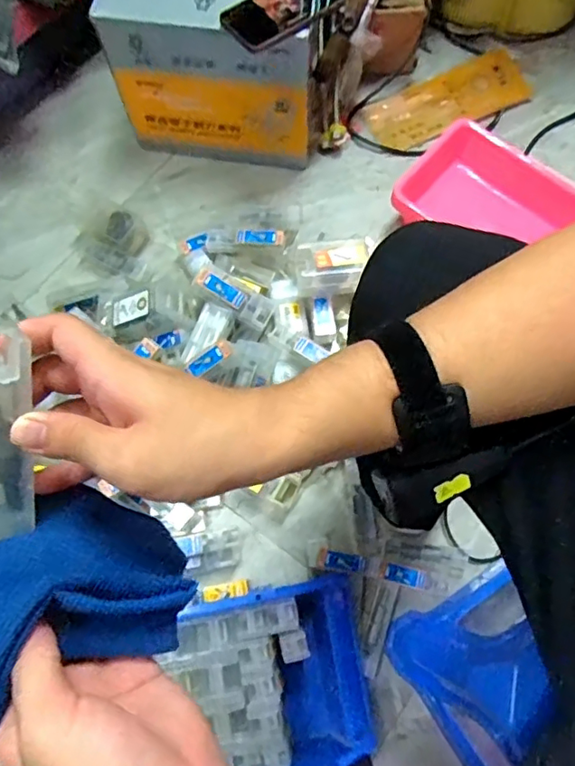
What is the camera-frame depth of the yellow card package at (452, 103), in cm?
102.4
